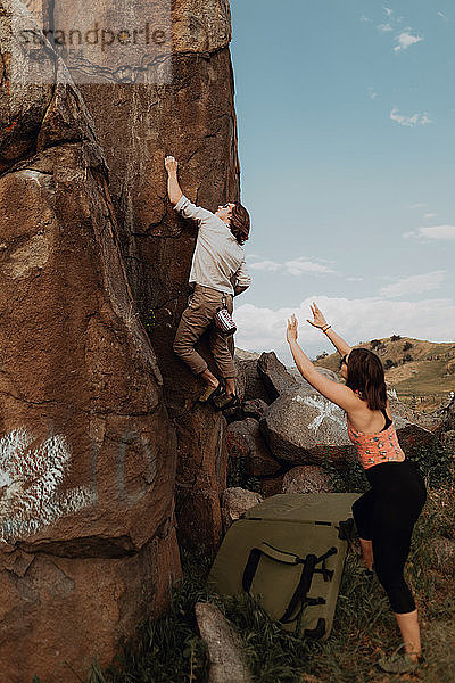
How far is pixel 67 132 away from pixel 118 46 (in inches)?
87.5

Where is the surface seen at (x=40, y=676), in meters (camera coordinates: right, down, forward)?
(-1.26, 2.26, 3.77)

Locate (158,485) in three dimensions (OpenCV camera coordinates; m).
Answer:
(-0.54, 1.13, 4.41)

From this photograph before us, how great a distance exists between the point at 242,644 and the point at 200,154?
4451mm

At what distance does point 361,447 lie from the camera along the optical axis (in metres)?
4.11

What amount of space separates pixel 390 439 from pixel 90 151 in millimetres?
3105

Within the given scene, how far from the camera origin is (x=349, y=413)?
413 centimetres

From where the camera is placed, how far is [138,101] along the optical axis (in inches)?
225

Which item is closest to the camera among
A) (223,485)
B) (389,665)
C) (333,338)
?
(389,665)

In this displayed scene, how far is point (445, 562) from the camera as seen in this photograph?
5.39 meters

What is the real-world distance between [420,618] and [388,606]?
254 mm

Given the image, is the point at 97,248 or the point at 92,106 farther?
the point at 92,106

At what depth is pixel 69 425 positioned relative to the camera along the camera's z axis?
3.94 m

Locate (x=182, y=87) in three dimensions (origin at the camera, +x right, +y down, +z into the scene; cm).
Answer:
(-46, -259, 570)

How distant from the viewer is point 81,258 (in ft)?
13.0

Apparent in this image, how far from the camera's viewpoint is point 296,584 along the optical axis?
14.5 feet

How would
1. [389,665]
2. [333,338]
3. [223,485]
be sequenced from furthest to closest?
1. [223,485]
2. [333,338]
3. [389,665]

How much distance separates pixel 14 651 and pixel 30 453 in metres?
1.30

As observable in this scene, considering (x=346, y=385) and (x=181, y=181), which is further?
(x=181, y=181)

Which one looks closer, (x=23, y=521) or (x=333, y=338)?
(x=23, y=521)

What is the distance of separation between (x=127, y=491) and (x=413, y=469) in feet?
6.85

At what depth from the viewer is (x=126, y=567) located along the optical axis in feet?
13.4

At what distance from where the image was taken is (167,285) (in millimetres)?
5785
